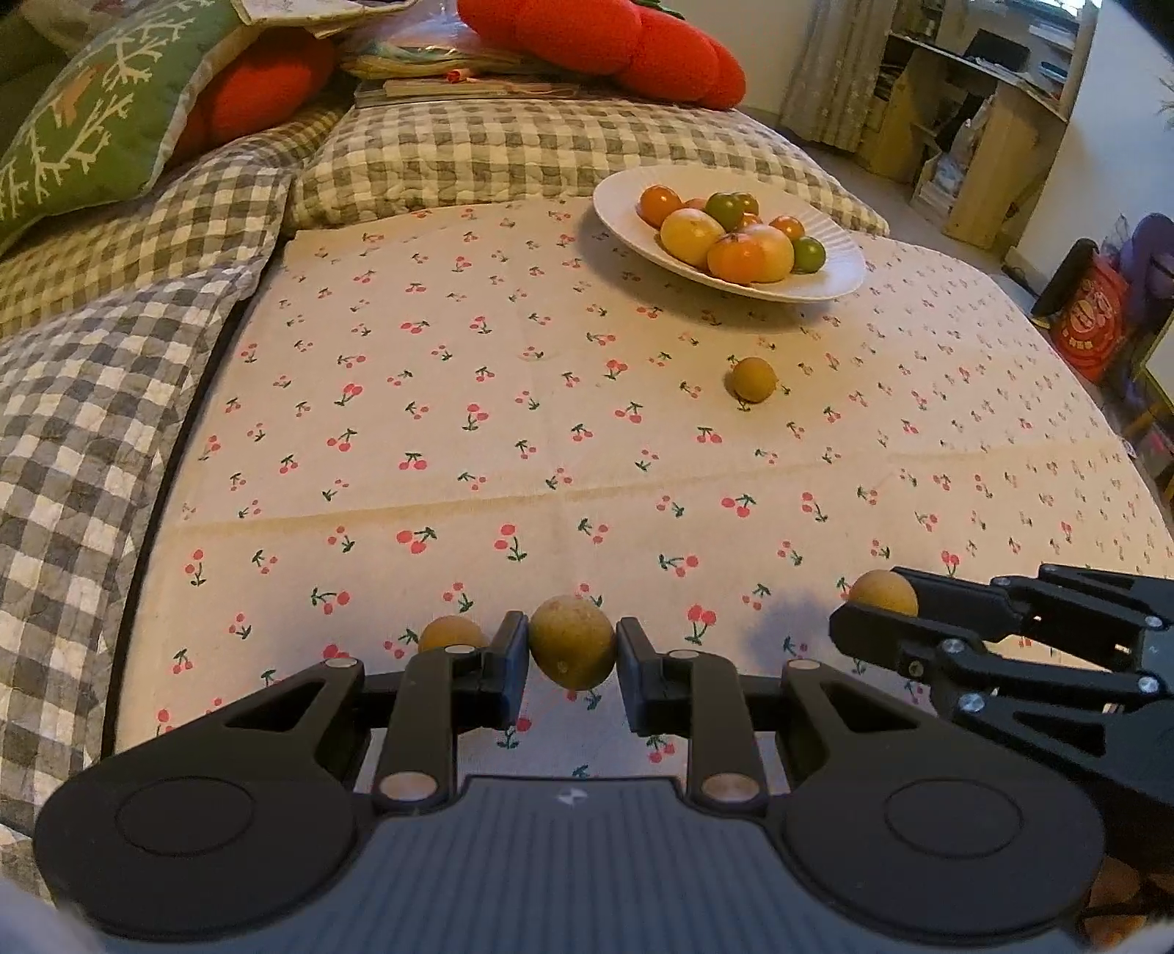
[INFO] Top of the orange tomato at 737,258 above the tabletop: 5.5cm.
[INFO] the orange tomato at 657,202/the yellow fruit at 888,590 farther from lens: The orange tomato.
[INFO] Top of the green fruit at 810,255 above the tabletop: 4.6cm.
